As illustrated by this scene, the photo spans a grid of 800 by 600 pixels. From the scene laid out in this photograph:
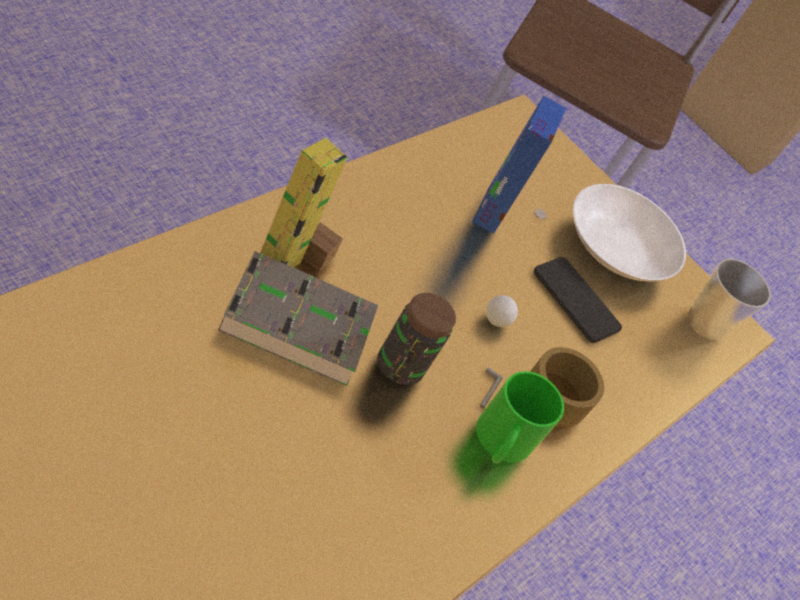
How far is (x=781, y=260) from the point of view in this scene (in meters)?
3.214

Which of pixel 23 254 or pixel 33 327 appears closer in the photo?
pixel 33 327

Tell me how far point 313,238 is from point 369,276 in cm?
9.8

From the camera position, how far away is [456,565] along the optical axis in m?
1.228

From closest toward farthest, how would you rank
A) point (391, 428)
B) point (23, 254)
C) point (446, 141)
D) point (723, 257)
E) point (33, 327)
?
point (33, 327) < point (391, 428) < point (446, 141) < point (23, 254) < point (723, 257)

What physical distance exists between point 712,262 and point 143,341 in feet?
7.149

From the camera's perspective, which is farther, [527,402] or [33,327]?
[527,402]

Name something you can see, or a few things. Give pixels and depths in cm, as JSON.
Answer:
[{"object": "hex key", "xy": [492, 387], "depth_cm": 140.3}, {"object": "phone", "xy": [577, 299], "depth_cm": 156.1}]

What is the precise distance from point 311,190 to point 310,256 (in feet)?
0.512

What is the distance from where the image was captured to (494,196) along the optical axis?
1552mm

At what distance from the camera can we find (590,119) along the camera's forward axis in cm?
331.3

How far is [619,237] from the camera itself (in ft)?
5.545

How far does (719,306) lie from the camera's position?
1566mm

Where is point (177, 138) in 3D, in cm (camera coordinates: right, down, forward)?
(-53.8, -39.0, 263.8)

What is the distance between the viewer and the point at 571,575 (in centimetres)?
226.1

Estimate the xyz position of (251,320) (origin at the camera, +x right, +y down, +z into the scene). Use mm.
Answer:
(-177, 24, 1300)

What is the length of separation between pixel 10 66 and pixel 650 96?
5.020ft

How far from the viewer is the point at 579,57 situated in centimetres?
263.1
